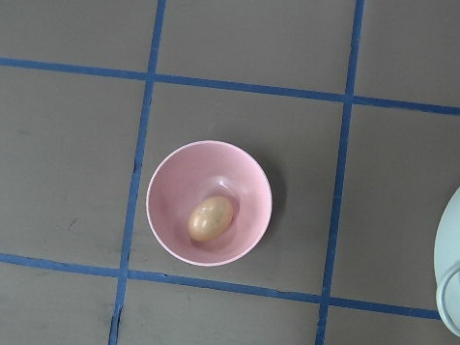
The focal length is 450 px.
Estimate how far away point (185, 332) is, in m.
0.53
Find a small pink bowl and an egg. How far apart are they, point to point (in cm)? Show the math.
Small pink bowl: at (209, 168), depth ≈ 51.3 cm
Egg: at (211, 217), depth ≈ 50.1 cm
Offset in the image plane ≈ 5.7 cm
Depth offset = 51.3 - 50.1 = 1.2 cm
Distance = √(offset in the image plane² + depth offset²) = √(5.7² + 1.2²) = 5.8 cm
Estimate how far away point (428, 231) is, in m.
0.52
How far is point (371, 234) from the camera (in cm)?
52.1
